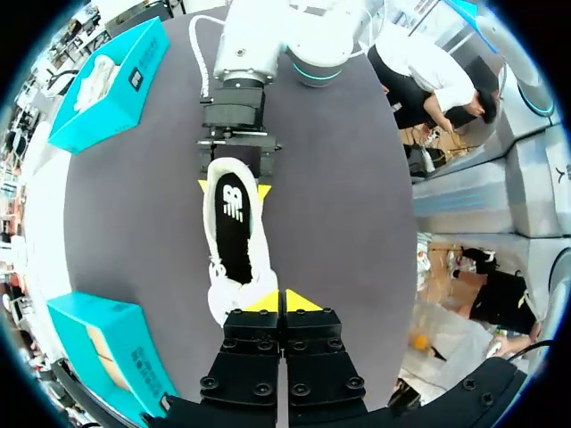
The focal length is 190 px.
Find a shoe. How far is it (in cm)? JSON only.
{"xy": [228, 234], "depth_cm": 29.0}
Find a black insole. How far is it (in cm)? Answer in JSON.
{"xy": [230, 196], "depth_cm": 29.4}
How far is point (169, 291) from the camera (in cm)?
30.2
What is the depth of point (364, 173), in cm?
36.3
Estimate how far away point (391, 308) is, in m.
0.355
